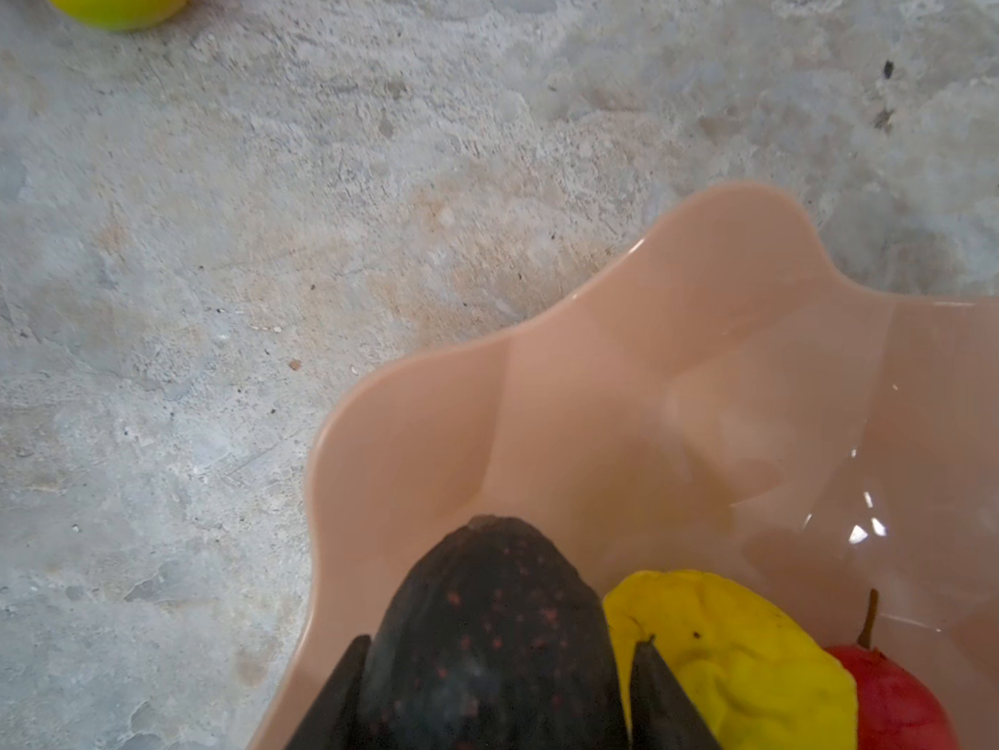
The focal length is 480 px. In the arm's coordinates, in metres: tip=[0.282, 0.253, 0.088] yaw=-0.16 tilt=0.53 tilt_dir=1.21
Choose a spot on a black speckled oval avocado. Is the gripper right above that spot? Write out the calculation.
Black speckled oval avocado: at (493, 649)
Spot straight below the gripper: (524, 660)
Error right in the picture ≈ -0.007 m
Error up in the picture ≈ 0.015 m
Picture right, in the arm's axes = (cos(yaw), sin(yaw)) = (cos(-0.16), sin(-0.16)) = (0.987, -0.159)
Picture up, in the arm's axes = (-sin(yaw), cos(yaw)) = (0.159, 0.987)
Move = error right × picture right + error up × picture up = -0.007 × (0.987, -0.159) + 0.015 × (0.159, 0.987) = (-0.005, 0.016) m
New position = tip + move = (0.282, 0.253) + (-0.005, 0.016) = (0.277, 0.269) m
Distance to move = √((-0.005)² + 0.016²) = 0.017 m
Lined up (within 0.02 m)? 0.017 < 0.02, so yes
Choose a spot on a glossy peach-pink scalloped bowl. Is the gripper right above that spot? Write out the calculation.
Glossy peach-pink scalloped bowl: at (715, 397)
Spot straight below the gripper: (524, 660)
Error right in the picture ≈ 0.068 m
Error up in the picture ≈ 0.049 m
Picture right, in the arm's axes = (cos(yaw), sin(yaw)) = (cos(-0.16), sin(-0.16)) = (0.987, -0.159)
Picture up, in the arm's axes = (-sin(yaw), cos(yaw)) = (0.159, 0.987)
Move = error right × picture right + error up × picture up = 0.068 × (0.987, -0.159) + 0.049 × (0.159, 0.987) = (0.075, 0.038) m
New position = tip + move = (0.282, 0.253) + (0.075, 0.038) = (0.357, 0.291) m
Distance to move = √(0.075² + 0.038²) = 0.084 m
Lined up (within 0.02 m)? 0.084 ≥ 0.02, so no
